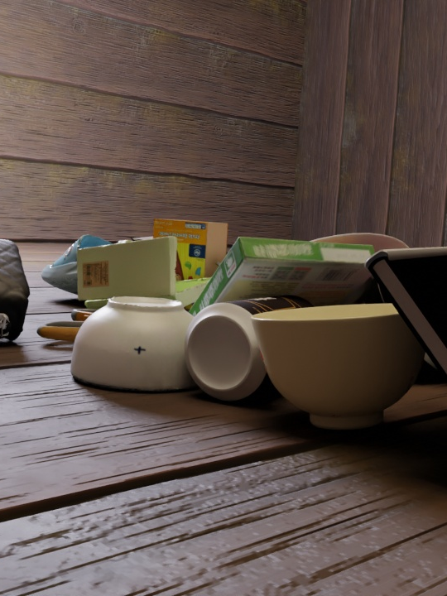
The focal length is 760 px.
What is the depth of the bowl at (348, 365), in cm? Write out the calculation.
Endpoints: (260, 352), (424, 353)
Physical size ≈ 10.8 cm
Size in the image = √((424 - 260)² + (353 - 352)²) = 164 px
Distance = focal length · physical size / size in the image = 760 · 10.8 / 164 = 50.0 cm
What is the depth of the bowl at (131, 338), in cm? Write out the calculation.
Endpoints: (72, 346), (185, 346)
Physical size ≈ 9.1 cm
Size in the image = 185 - 72 = 113 px
Distance = focal length · physical size / size in the image = 760 · 9.1 / 113 = 61.2 cm
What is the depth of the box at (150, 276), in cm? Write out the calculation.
Endpoints: (77, 280), (208, 278)
Physical size ≈ 15.6 cm
Size in the image = √((208 - 77)² + (280 - 278)²) = 131 px
Distance = focal length · physical size / size in the image = 760 · 15.6 / 131 = 90.5 cm
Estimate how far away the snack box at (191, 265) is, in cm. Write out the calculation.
Endpoints: (190, 220), (190, 306)
Physical size ≈ 10.8 cm
Size in the image = 306 - 220 = 86 px
Distance = focal length · physical size / size in the image = 760 · 10.8 / 86 = 95.4 cm
